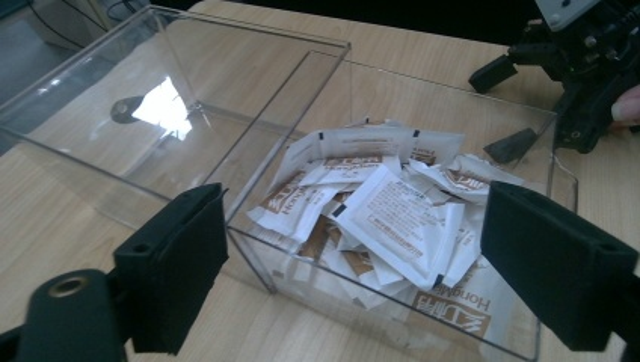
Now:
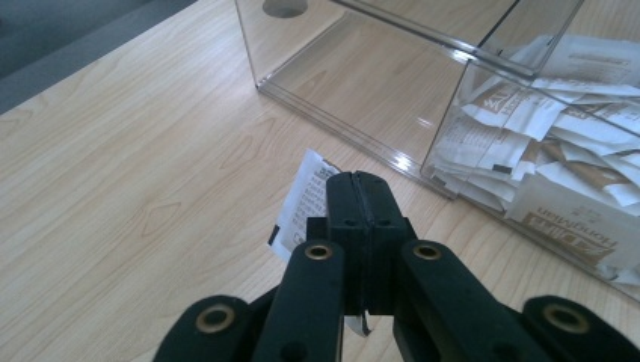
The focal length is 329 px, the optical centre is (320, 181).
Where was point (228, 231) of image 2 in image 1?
out of view
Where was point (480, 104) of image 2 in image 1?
[266, 205]
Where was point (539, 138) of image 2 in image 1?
[305, 237]
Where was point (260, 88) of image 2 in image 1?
[98, 209]
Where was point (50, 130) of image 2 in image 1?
out of view
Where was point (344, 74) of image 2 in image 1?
[184, 175]
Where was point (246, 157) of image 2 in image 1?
hidden
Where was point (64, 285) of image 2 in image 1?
out of view
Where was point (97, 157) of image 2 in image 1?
out of view
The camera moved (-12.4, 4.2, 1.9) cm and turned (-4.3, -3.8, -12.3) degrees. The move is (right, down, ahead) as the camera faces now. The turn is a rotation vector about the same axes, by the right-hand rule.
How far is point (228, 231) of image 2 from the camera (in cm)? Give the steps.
Same point in image 1: out of view, so can't triangulate
Estimated depth ≈ 21.6 cm
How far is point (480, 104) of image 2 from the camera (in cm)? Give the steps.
Same point in image 1: (266, 205)
Lens distortion: small
With the camera's turn undone = (266, 205) rotated by (4.3, 3.8, 12.3) degrees = (287, 171)
Shift in x = 287 - 480 = -193 px
Pixels from centre = 287 - 320 = -33 px
Depth = (focal length × move right - pixels from centre × move ahead) / shift = (329 × (-12.4) - (-33) × 1.9) / (-193) = (-4079.6 - (-62.7)) / (-193) = -4016.9 / (-193) = 20.8 cm
